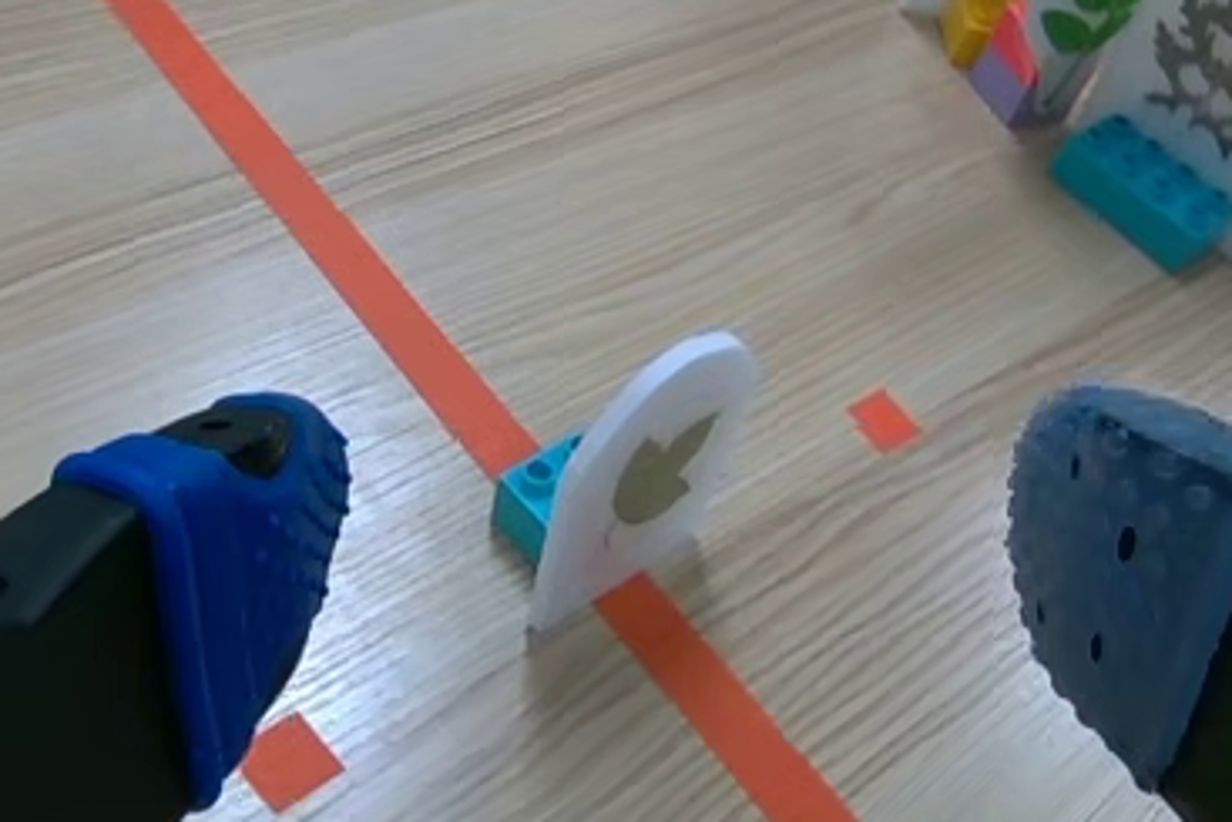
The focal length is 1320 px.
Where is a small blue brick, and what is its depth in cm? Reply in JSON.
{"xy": [1112, 169], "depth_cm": 51.4}
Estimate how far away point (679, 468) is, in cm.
34.3
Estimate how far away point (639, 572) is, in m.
0.37
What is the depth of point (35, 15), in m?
0.47
